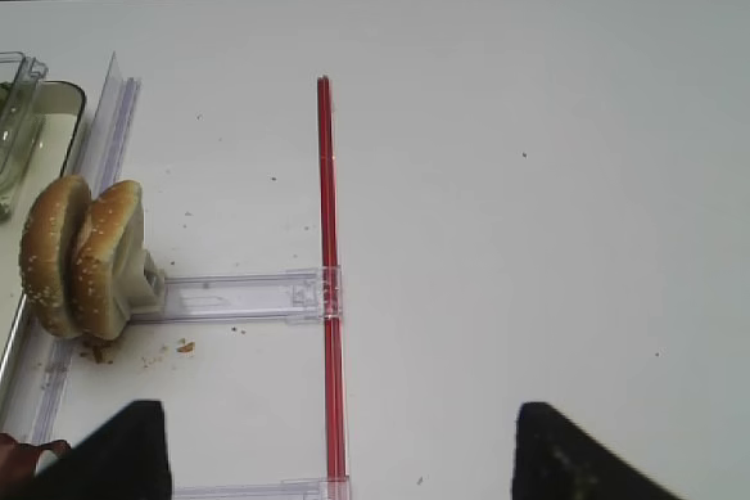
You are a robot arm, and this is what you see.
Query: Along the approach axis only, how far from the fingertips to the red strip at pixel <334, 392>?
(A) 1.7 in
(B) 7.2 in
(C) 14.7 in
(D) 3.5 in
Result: B
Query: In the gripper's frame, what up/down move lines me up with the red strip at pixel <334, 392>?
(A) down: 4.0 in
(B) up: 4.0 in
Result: A
